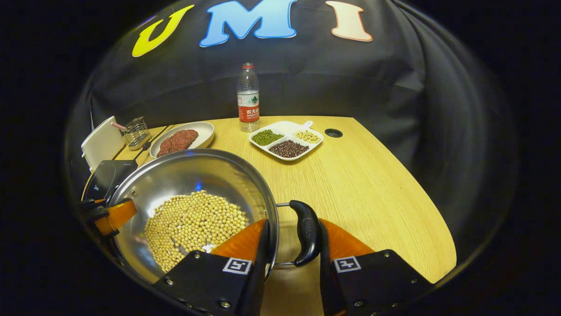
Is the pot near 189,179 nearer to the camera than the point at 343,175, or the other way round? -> The pot near 189,179
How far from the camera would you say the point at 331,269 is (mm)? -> 60 millimeters
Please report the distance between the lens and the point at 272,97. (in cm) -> 51.0 centimeters
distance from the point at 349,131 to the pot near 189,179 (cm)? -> 46.1 centimeters
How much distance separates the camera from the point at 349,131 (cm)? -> 44.6 centimeters
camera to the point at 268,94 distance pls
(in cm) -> 50.3 centimeters
